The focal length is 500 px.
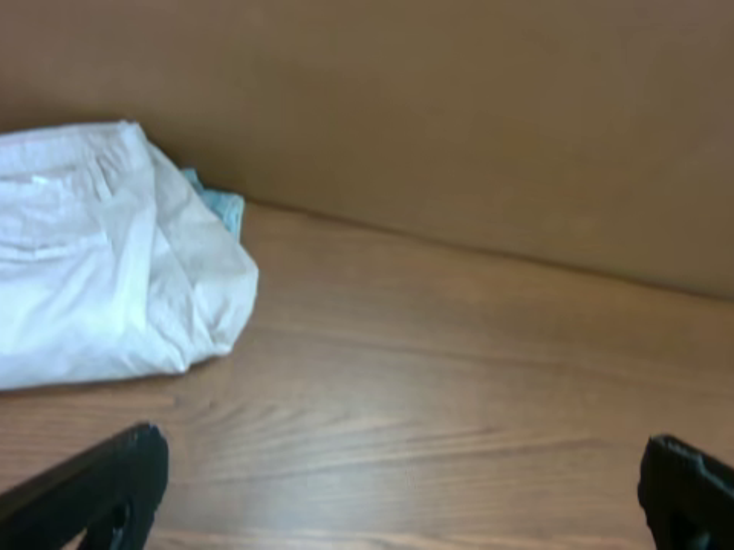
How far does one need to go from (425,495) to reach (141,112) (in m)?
0.51

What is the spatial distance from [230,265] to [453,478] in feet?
1.14

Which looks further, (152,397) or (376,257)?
(376,257)

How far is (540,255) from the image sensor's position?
2.417ft

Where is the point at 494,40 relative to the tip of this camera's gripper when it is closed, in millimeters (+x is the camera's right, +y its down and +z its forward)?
(96, -222, 295)

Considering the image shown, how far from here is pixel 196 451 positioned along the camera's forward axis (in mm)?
512

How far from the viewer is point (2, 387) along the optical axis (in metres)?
0.43

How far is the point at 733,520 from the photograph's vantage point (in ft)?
0.21

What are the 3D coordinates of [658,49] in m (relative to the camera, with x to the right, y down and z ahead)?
(0.234, -0.181, 0.377)

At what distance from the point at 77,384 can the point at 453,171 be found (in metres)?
0.45

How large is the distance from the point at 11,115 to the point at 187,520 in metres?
0.45

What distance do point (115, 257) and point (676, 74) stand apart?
51.3 cm

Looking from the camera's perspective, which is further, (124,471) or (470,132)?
(470,132)

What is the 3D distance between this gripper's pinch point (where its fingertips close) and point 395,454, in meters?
0.50

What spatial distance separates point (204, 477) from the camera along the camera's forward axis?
50.4 cm

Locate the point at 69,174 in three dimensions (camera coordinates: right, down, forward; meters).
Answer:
(-0.288, -0.098, 0.506)

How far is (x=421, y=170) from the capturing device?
0.56m

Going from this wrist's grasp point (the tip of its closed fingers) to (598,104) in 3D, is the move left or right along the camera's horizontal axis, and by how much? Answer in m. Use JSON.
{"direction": "right", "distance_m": 0.207}

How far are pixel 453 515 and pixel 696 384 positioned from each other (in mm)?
472

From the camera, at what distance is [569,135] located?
0.48 m

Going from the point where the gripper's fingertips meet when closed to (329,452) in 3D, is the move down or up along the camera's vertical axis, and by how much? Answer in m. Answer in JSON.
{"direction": "down", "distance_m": 0.160}

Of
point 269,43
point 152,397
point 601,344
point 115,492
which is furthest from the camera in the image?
point 601,344

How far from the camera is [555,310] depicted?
0.72m

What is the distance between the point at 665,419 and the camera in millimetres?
691

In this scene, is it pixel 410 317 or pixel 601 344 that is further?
pixel 601 344

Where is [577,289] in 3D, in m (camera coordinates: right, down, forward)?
(0.330, 0.023, 0.754)

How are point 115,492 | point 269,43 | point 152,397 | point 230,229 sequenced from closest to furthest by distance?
point 115,492 < point 269,43 < point 152,397 < point 230,229
